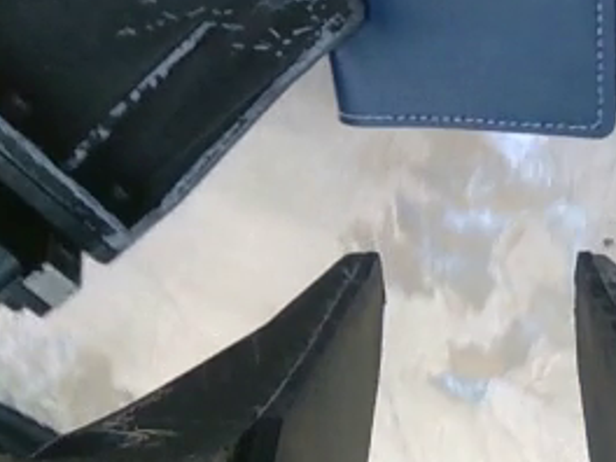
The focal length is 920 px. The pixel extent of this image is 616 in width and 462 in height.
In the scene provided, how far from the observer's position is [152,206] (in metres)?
0.221

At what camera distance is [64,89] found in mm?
206

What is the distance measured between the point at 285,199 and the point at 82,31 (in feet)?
0.440

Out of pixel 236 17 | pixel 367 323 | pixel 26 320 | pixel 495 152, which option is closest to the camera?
pixel 367 323

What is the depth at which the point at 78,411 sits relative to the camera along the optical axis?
52.3cm

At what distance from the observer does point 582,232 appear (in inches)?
9.79

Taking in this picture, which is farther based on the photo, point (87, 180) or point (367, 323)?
point (87, 180)

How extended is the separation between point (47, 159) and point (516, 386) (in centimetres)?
16.4

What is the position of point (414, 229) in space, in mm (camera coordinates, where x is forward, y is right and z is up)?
(292, 34, 0)

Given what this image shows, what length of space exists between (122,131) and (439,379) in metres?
0.154

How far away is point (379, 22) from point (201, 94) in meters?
0.046

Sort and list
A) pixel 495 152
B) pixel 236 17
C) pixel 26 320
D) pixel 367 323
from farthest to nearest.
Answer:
pixel 26 320 > pixel 495 152 > pixel 236 17 > pixel 367 323

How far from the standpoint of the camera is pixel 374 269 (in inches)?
5.50

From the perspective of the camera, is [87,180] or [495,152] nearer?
[87,180]

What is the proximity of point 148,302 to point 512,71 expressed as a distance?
9.78 inches

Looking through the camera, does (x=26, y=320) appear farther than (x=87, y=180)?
Yes

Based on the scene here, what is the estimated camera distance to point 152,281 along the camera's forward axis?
1.347 feet

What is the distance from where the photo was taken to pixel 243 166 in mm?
334

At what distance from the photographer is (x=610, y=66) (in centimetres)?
20.1

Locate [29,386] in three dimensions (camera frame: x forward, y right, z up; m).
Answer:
(0.549, -0.150, -0.084)

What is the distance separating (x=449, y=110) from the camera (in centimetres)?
22.7

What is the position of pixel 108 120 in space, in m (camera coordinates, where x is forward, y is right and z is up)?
(0.211, -0.043, 0.025)

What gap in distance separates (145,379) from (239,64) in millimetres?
272
